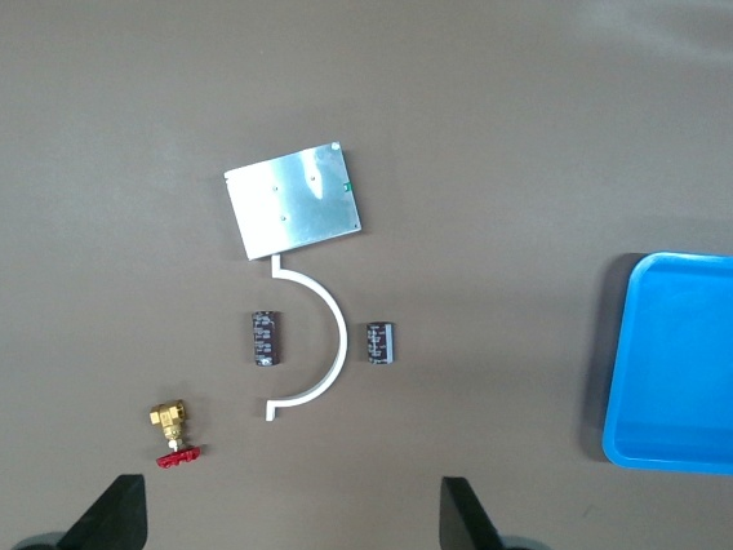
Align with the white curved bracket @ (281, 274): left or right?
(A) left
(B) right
A

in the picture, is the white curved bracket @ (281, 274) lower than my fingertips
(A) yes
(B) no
B

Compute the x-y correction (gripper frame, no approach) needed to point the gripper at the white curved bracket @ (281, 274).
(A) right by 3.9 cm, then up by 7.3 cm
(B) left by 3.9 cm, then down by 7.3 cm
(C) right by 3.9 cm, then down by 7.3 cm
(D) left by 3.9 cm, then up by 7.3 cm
D

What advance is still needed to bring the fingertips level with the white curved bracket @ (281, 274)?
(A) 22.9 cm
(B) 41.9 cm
B

